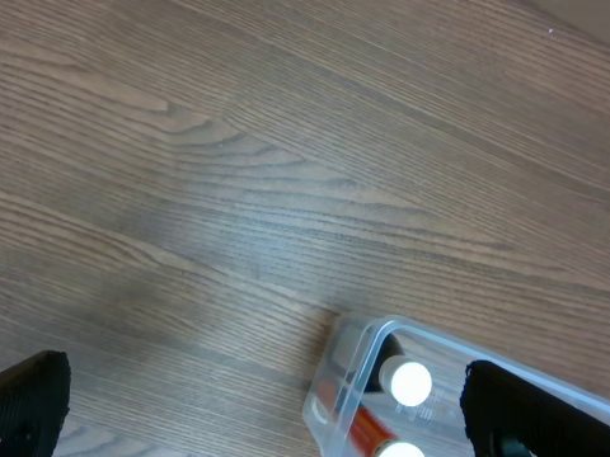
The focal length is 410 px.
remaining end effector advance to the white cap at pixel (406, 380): 13 cm
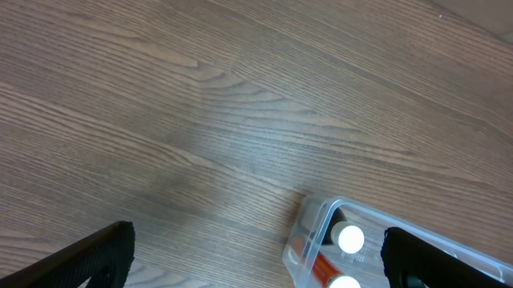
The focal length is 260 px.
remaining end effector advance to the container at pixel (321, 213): 18 cm
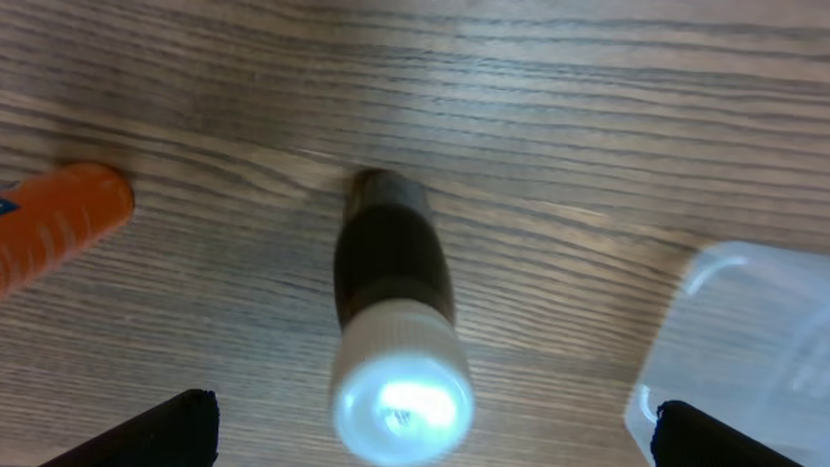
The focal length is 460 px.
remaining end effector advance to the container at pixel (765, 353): 12 cm
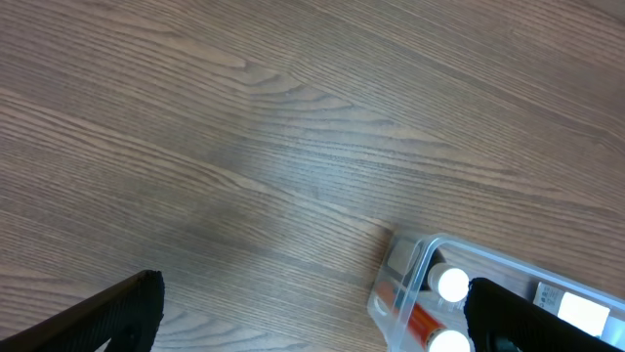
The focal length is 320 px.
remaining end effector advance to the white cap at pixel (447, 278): 14 cm
